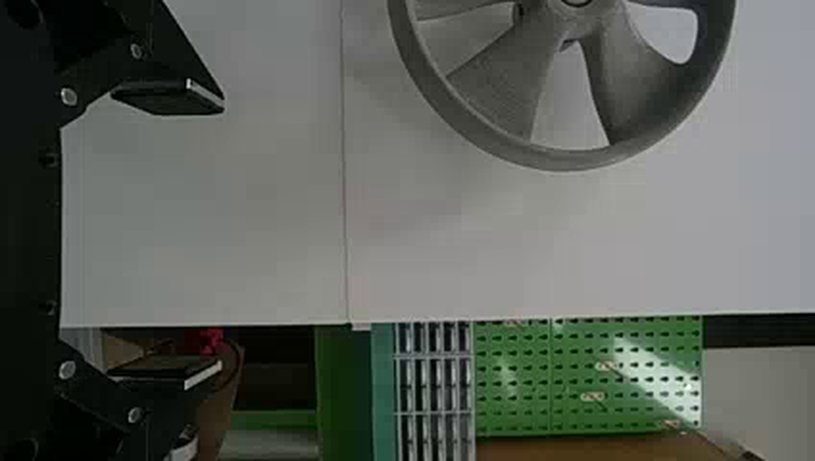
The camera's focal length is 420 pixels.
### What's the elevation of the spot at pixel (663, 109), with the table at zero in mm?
84 millimeters.

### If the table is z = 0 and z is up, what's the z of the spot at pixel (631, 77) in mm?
80 millimeters.

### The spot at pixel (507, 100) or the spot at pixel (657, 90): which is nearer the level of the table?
The spot at pixel (657, 90).

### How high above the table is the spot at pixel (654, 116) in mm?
84 millimeters.

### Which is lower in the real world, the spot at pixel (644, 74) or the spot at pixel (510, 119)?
The spot at pixel (644, 74).

